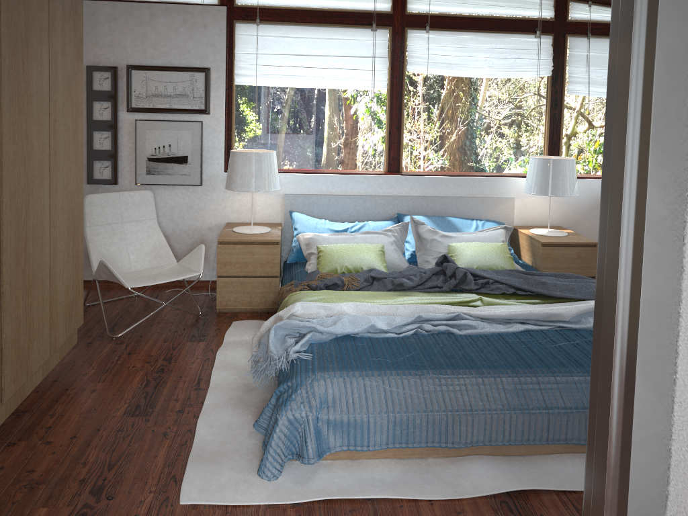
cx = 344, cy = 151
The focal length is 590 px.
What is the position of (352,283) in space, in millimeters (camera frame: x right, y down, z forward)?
(50, 785, 3497)

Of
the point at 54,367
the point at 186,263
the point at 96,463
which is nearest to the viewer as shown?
the point at 96,463

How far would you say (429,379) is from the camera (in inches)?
96.9

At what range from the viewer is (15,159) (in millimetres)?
2337

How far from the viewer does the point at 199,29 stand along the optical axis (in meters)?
4.50

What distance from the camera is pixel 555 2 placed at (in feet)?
15.9

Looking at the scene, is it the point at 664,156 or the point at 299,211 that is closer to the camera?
the point at 664,156

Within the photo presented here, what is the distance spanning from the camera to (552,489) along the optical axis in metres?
2.18

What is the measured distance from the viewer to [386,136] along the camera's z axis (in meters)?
4.81

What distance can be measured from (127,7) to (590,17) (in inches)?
147

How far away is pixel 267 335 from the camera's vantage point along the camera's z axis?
109 inches

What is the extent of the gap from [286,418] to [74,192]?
1578mm

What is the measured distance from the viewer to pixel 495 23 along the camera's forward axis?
4840 mm

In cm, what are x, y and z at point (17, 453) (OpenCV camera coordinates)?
(-131, 121, 234)

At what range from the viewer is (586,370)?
2.57 meters

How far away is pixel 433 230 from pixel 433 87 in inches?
49.6

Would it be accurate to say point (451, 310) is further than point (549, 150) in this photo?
No

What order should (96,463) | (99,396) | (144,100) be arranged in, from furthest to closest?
(144,100) → (99,396) → (96,463)

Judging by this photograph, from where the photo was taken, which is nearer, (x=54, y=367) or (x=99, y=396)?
(x=99, y=396)

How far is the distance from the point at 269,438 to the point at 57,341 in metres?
1.23

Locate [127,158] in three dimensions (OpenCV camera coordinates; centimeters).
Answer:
(-166, 6, 451)

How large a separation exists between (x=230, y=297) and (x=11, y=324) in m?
1.80

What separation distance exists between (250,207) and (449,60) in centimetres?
200
